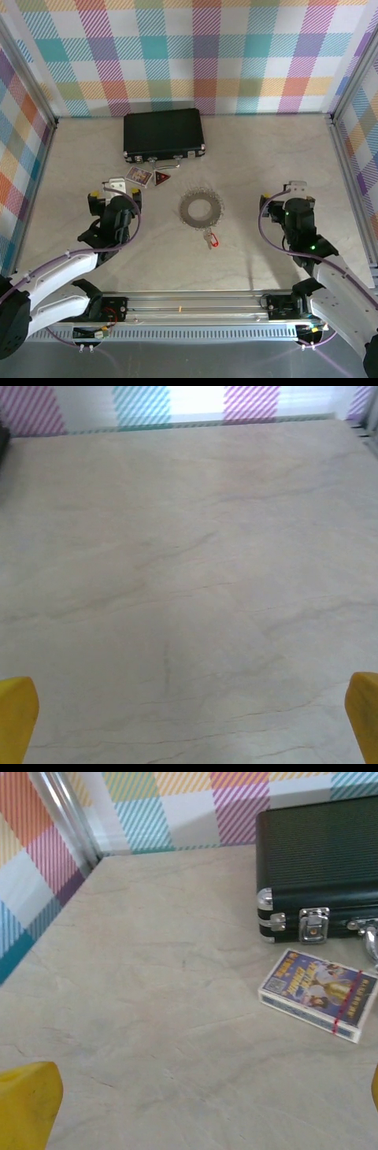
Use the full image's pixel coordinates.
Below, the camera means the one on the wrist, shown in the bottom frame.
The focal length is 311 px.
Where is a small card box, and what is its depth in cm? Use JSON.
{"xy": [319, 994], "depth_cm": 25.8}
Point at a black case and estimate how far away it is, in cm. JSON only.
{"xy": [368, 858], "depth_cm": 29.9}
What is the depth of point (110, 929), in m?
0.406
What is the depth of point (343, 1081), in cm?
22.4
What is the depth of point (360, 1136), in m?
0.200
